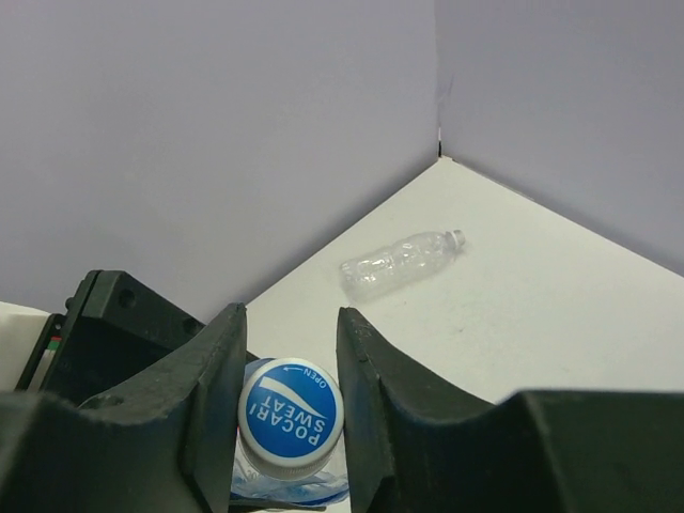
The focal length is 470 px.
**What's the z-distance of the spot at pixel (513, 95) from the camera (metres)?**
0.742 metres

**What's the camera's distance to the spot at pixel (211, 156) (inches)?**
24.2 inches

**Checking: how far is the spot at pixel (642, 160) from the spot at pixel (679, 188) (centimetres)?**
5.5 centimetres

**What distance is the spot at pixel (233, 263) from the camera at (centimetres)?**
74.8 centimetres

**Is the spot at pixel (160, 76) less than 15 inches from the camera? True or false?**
false

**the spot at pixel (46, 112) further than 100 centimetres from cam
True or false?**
false

